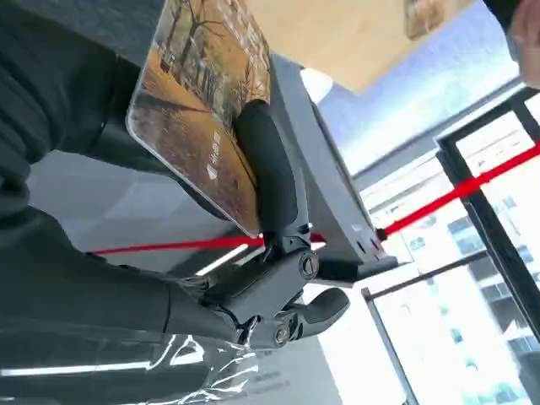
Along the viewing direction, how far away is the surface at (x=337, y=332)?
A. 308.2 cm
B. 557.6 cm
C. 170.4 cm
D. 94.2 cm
A
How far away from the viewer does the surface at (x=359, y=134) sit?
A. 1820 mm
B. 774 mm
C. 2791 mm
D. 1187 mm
C
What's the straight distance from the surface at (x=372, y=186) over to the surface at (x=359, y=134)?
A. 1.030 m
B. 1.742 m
A
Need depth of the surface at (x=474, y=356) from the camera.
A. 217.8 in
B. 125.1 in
B
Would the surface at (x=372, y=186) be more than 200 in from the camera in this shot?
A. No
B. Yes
A
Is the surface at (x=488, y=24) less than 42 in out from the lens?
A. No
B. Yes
A
